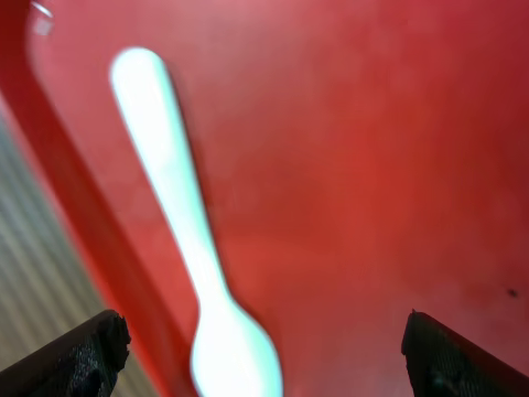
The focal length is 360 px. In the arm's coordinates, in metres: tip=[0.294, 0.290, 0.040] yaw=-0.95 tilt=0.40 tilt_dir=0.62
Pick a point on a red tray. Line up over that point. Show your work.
Red tray: at (402, 122)
Spot straight below the gripper: (263, 278)
Gap right in the picture ≈ 0.056 m
Gap up in the picture ≈ 0.063 m
Picture right, in the arm's axes = (cos(yaw), sin(yaw)) = (cos(-0.95), sin(-0.95)) = (0.582, -0.813)
Picture up, in the arm's axes = (-sin(yaw), cos(yaw)) = (0.813, 0.582)
Move = gap right · picture right + gap up · picture up = 0.056 · (0.582, -0.813) + 0.063 · (0.813, 0.582) = (0.084, -0.009) m
Target = tip + move = (0.294, 0.290) + (0.084, -0.009) = (0.378, 0.281) m
Length of the move = √(0.084² + (-0.009)²) = 0.084 m
Lined up already (within 0.02 m)? 0.084 ≥ 0.02, so no
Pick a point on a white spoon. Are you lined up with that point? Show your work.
White spoon: at (236, 369)
Spot straight below the gripper: (263, 278)
Gap right in the picture ≈ -0.011 m
Gap up in the picture ≈ -0.039 m
Picture right, in the arm's axes = (cos(yaw), sin(yaw)) = (cos(-0.95), sin(-0.95)) = (0.582, -0.813)
Picture up, in the arm's axes = (-sin(yaw), cos(yaw)) = (0.813, 0.582)
Move = gap right · picture right + gap up · picture up = -0.011 · (0.582, -0.813) + (-0.039) · (0.813, 0.582) = (-0.038, -0.014) m
Target = tip + move = (0.294, 0.290) + (-0.038, -0.014) = (0.256, 0.276) m
Length of the move = √((-0.038)² + (-0.014)²) = 0.040 m
Lined up (within 0.02 m)? 0.040 ≥ 0.02, so no
